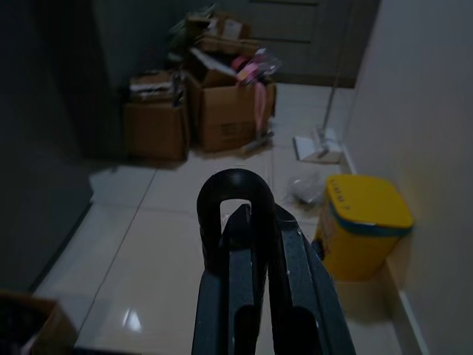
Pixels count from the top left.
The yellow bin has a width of 9.5 inches.
